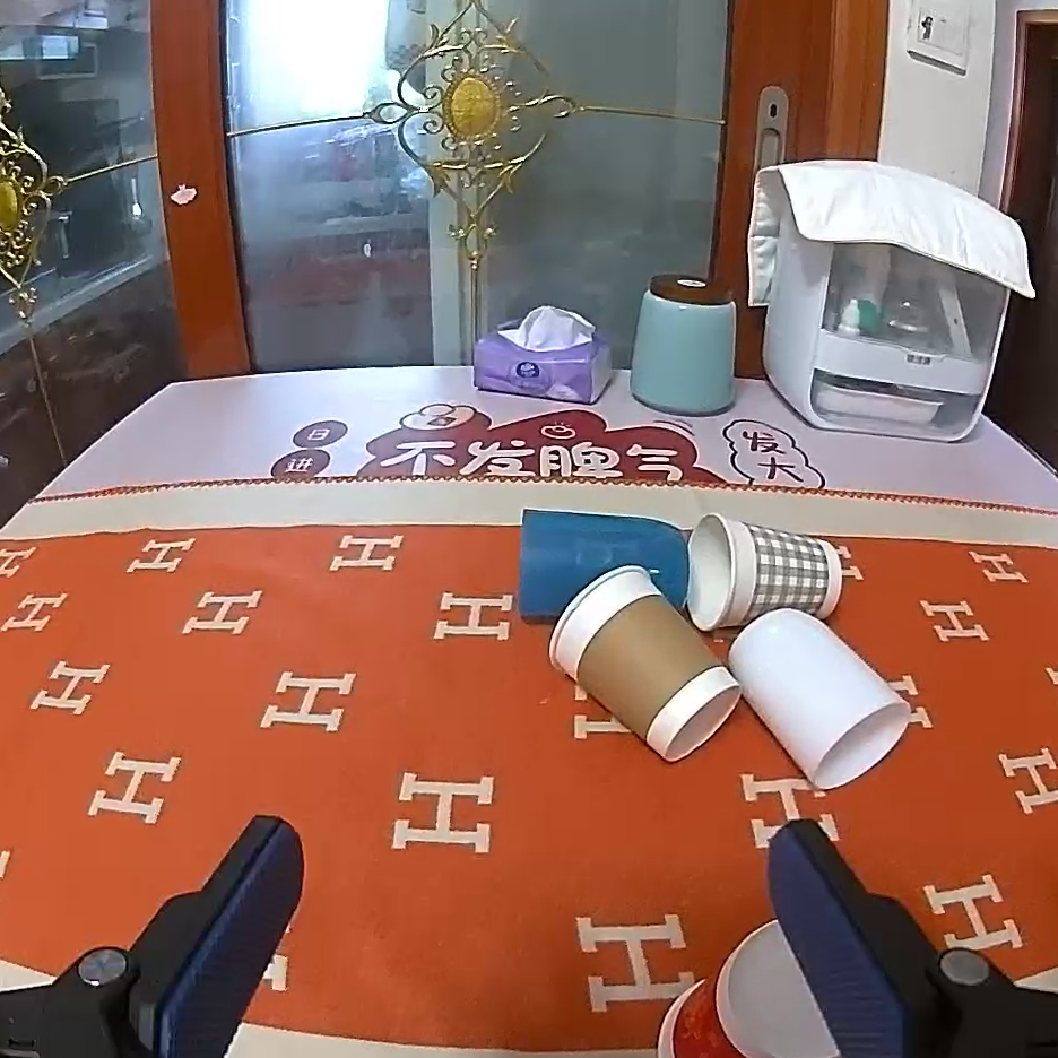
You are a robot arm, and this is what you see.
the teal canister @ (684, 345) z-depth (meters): 0.697
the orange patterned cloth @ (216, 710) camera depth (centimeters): 39.2
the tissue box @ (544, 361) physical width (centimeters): 15.4
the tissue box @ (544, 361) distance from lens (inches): 29.2
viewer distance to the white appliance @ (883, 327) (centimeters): 66.1
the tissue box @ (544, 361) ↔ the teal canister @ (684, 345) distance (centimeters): 15.8
